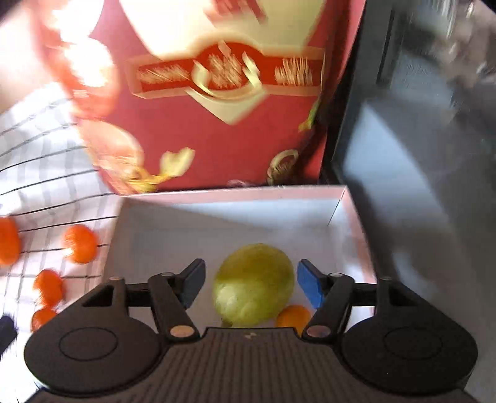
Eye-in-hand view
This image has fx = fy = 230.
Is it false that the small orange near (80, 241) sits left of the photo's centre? no
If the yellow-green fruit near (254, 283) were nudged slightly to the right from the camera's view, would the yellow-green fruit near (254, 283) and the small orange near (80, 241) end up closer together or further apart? further apart
